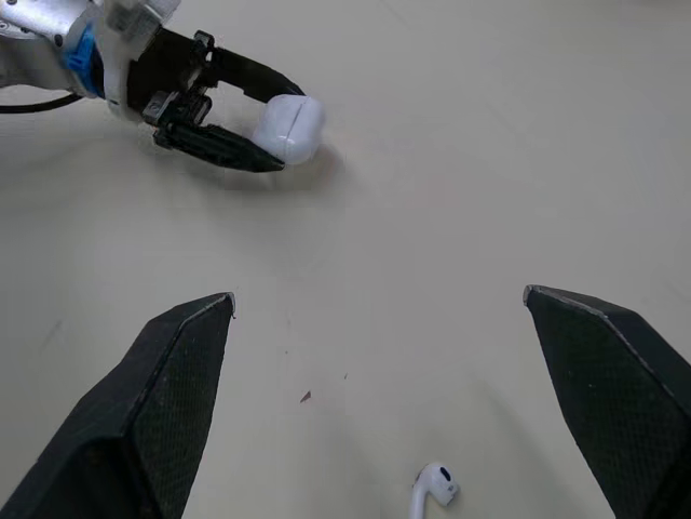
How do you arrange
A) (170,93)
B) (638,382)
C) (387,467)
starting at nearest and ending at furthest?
(638,382) → (387,467) → (170,93)

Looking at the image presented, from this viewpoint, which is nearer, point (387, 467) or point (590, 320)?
point (590, 320)

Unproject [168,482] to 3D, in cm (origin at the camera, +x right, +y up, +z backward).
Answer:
(-2.8, -3.5, -6.7)

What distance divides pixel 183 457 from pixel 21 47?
0.285 metres

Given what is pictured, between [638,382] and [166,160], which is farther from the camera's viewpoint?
[166,160]

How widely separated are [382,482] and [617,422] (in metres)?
0.142

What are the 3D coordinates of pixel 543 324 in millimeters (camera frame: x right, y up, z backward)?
(46, -15, -97)

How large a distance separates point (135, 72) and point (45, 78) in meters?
0.059

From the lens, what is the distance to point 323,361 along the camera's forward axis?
0.744ft

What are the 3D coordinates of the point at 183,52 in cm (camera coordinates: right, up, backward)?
(-10.4, 13.4, -27.0)

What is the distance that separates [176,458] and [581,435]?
0.245ft

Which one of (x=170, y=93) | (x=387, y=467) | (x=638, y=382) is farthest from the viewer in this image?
(x=170, y=93)

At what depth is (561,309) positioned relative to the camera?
0.088 metres

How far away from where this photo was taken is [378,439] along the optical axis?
0.658 feet

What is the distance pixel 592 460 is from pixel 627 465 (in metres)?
0.011

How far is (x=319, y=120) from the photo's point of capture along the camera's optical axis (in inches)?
11.36

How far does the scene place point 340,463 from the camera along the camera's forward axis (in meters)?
0.193

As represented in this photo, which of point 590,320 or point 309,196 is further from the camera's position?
point 309,196

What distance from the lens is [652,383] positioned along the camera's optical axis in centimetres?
6.2

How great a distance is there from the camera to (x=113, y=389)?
6.3 cm

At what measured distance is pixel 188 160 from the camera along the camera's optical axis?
325 millimetres

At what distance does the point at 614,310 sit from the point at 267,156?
0.234 metres

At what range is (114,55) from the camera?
24.1 cm
